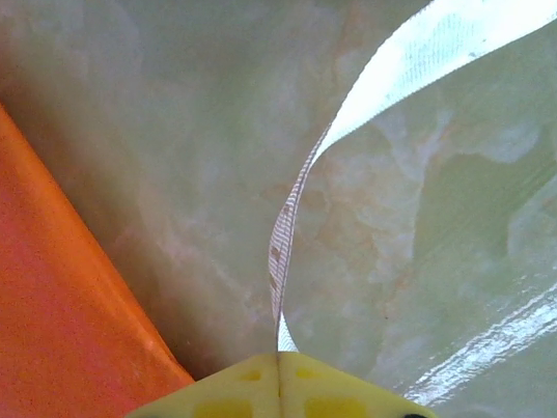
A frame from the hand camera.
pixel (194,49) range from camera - 0.127 m.
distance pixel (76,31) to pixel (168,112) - 0.044 m.
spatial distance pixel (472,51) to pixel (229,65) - 0.068 m.
